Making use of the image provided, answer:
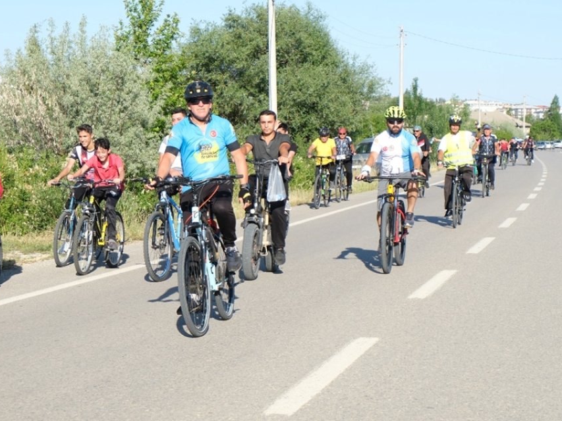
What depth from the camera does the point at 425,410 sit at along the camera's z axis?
485cm

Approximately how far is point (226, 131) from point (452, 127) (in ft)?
32.8

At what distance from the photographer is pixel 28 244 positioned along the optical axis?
42.8 feet

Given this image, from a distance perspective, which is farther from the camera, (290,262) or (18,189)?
(18,189)

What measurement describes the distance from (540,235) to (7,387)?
407 inches

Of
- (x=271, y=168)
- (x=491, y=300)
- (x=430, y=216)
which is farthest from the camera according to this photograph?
(x=430, y=216)

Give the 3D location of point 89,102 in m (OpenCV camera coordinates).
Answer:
(-4.91, -2.77, 23.40)

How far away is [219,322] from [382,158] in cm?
442

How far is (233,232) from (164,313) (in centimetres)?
99

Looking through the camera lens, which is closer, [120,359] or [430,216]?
[120,359]

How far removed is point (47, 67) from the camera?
25082mm

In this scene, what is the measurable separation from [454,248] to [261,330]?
610 cm

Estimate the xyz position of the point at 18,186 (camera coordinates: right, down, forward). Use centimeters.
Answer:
(-433, -40, 1505)

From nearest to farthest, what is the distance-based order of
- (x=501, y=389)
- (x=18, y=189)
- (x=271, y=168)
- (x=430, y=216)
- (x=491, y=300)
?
(x=501, y=389)
(x=491, y=300)
(x=271, y=168)
(x=18, y=189)
(x=430, y=216)

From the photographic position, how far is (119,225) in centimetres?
1120

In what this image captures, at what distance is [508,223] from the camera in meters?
16.0

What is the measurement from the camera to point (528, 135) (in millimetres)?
61032

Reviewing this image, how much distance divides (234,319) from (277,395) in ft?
7.91

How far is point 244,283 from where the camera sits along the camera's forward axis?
374 inches

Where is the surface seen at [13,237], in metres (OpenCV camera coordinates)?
(-4.19, 0.42, 14.29)

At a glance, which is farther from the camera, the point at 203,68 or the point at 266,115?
the point at 203,68

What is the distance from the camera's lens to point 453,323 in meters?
7.24

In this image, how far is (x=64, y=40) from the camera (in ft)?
83.5
